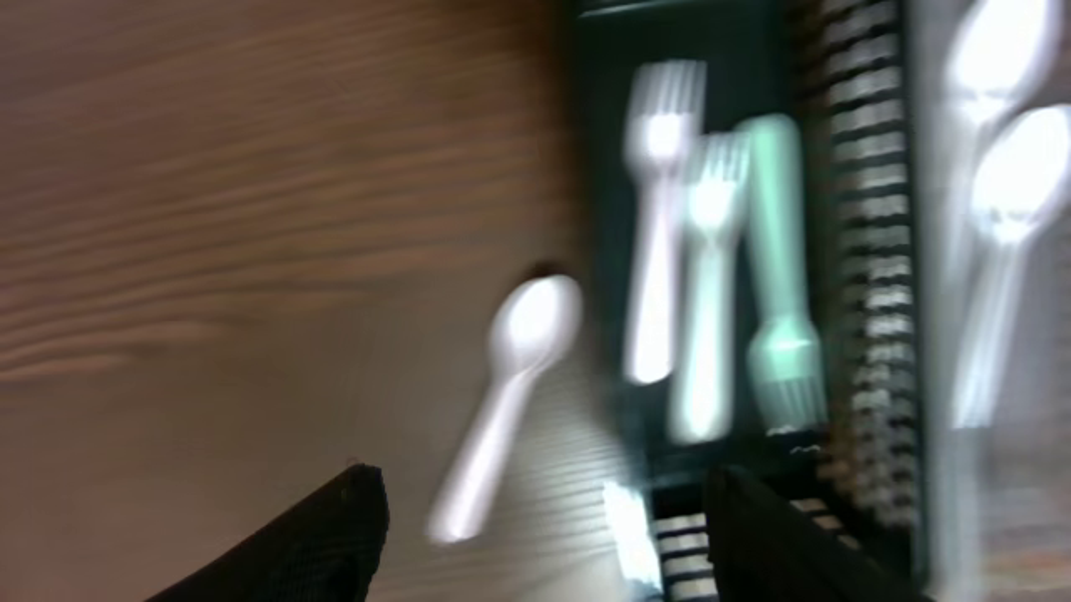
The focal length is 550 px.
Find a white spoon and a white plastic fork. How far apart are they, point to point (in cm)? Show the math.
White spoon: at (538, 320), depth ≈ 28.7 cm
White plastic fork: at (663, 124), depth ≈ 27.3 cm
Difference in the image plane ≈ 11.7 cm
Depth difference = 28.7 − 27.3 = 1.4 cm
Straight-line distance = √(difference in the image plane² + depth difference²) = √(11.7² + 1.4²) = 11.8 cm
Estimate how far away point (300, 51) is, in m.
0.272
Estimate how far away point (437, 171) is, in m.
0.282
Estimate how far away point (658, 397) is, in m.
0.296
